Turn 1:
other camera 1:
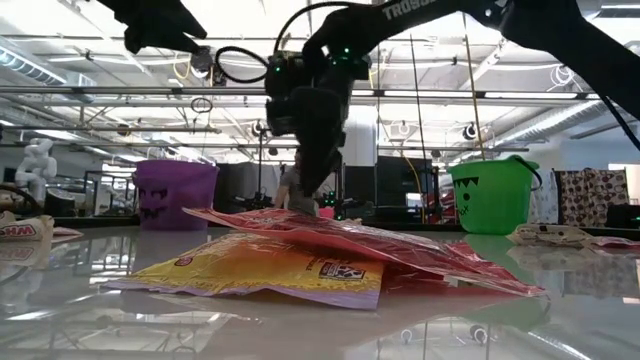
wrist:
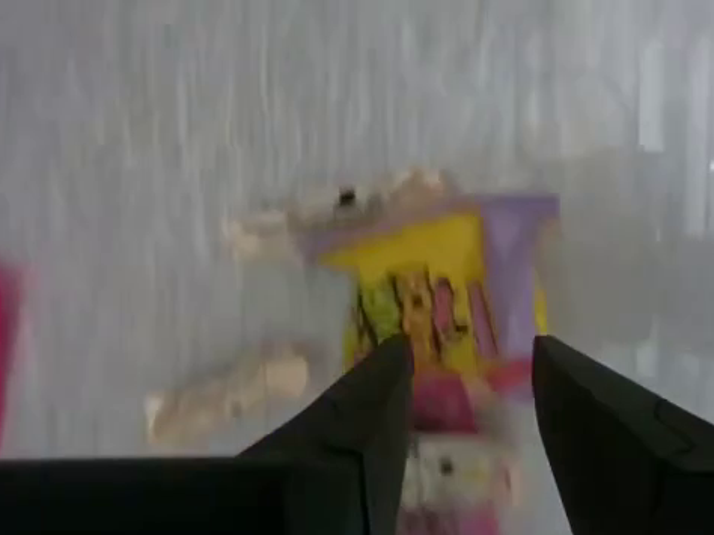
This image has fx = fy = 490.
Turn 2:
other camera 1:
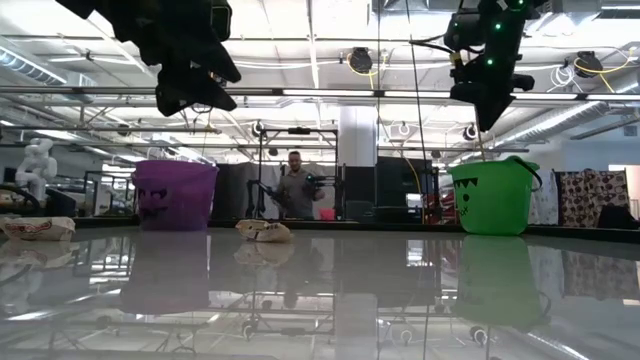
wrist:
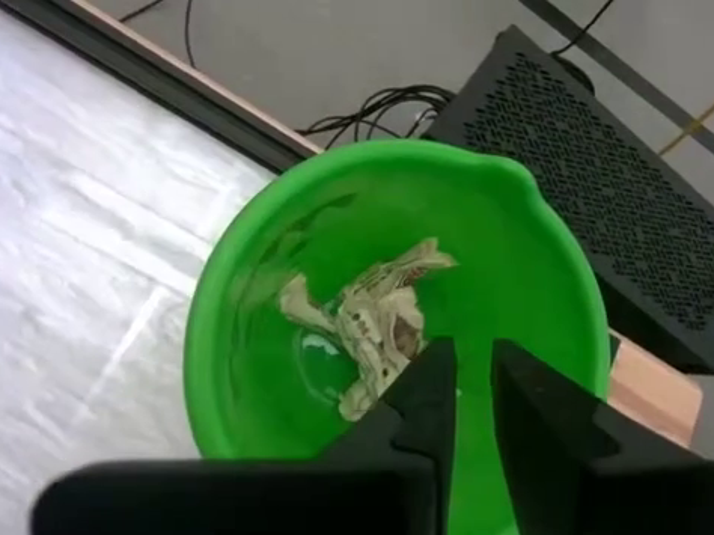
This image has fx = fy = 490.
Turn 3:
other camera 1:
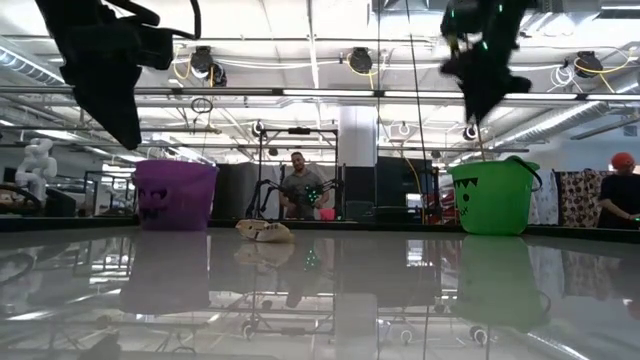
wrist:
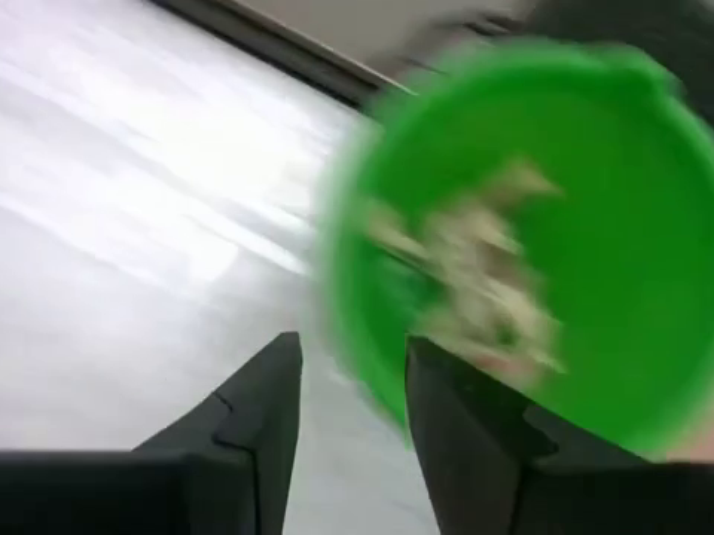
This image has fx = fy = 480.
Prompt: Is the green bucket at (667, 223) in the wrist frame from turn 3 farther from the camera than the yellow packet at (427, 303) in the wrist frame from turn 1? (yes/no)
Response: yes

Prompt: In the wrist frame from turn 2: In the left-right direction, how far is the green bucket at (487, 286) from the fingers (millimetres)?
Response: right: 22 mm

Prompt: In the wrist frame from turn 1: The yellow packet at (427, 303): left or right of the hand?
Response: left

